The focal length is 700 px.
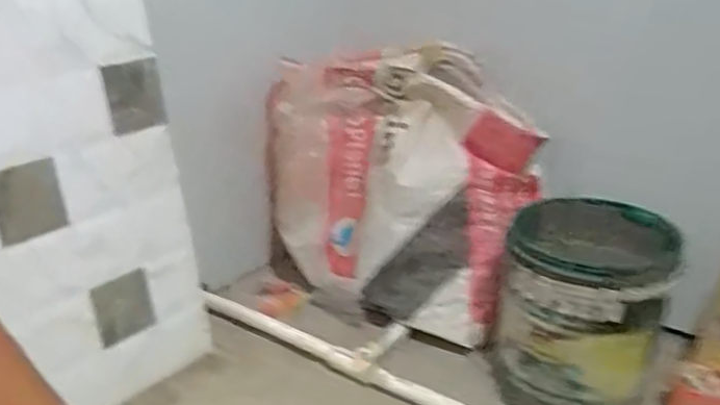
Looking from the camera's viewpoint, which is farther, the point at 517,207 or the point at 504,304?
the point at 517,207

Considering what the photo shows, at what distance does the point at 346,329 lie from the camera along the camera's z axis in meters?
0.975

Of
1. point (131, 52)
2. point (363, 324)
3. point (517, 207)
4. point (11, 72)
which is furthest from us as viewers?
point (363, 324)

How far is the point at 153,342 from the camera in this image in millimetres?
825

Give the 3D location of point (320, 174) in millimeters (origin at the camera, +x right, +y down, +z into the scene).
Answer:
(-54, -38, 954)

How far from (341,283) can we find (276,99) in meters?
0.263

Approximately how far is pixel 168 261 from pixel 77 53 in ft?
0.847

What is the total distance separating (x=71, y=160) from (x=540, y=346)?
1.734 ft

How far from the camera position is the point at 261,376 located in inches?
33.32

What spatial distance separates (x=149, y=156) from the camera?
2.529ft

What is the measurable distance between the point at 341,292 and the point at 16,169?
45.3cm

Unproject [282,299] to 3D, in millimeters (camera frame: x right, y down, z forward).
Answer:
(-115, 143, 1018)

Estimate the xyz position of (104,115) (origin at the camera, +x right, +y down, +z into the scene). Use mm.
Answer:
(-273, -93, 735)

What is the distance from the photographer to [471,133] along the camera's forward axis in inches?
36.79

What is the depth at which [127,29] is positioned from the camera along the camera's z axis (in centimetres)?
74.4

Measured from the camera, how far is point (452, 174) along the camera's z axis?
0.888 m

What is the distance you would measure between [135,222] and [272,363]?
0.827ft

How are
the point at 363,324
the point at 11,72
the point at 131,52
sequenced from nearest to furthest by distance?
the point at 11,72, the point at 131,52, the point at 363,324

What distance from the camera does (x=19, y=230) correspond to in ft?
2.206

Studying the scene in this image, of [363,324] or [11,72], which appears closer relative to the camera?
[11,72]

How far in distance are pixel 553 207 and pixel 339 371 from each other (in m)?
0.322

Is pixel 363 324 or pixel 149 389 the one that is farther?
pixel 363 324

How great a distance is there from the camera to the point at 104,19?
0.722 meters
